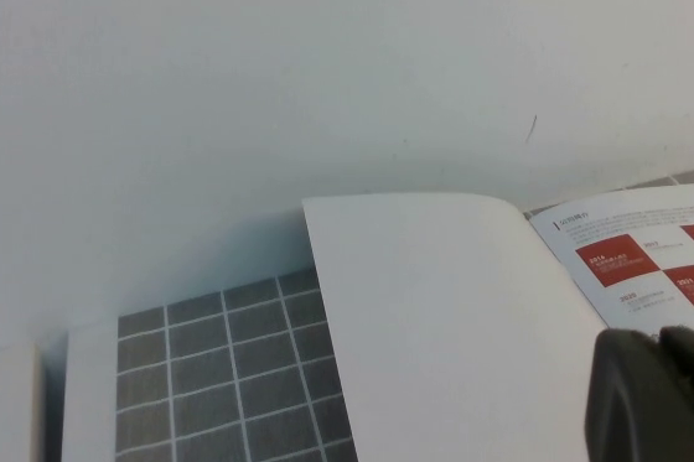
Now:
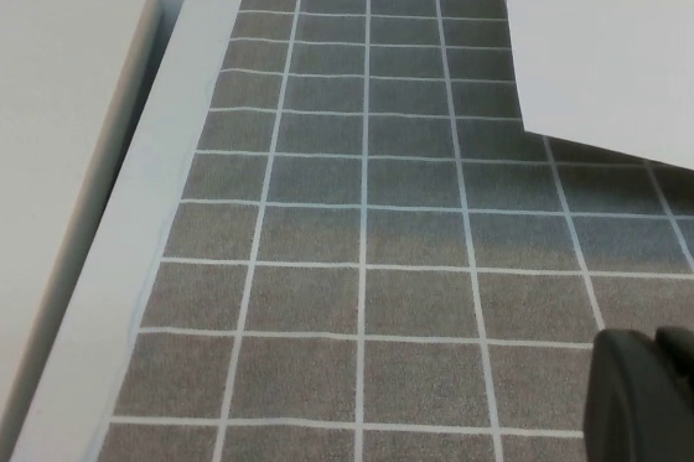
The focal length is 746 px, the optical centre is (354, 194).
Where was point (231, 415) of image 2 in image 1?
out of view
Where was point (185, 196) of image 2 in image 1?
out of view
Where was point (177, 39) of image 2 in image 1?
[69, 425]
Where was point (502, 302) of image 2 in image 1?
out of view
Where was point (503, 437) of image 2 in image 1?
out of view
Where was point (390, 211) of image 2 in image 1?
out of view
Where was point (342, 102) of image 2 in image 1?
[228, 458]
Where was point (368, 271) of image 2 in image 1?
out of view
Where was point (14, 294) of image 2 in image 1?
out of view
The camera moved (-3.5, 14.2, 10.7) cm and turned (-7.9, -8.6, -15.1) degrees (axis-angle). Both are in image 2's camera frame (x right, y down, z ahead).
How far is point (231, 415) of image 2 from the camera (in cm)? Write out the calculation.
Same point in image 1: out of view, so can't triangulate
Estimated depth ≈ 27.4 cm
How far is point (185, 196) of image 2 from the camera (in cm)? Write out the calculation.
Same point in image 1: out of view, so can't triangulate
Estimated depth ≈ 36.7 cm
